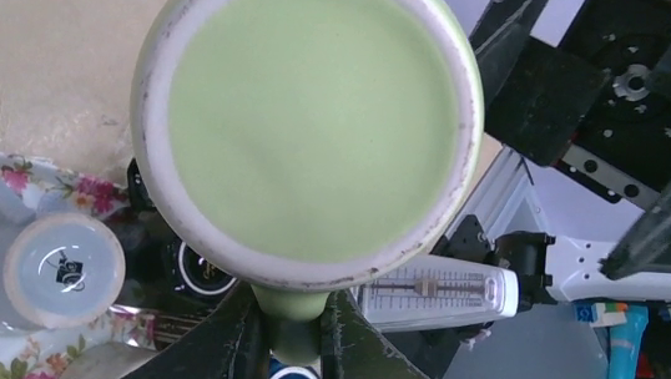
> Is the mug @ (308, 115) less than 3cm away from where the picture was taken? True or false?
False.
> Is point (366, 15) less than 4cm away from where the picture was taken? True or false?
False.
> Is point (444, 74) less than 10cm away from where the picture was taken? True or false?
True.
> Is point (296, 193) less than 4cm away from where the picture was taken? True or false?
False.
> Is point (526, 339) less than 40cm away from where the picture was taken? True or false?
False.
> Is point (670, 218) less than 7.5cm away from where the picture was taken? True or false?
False.
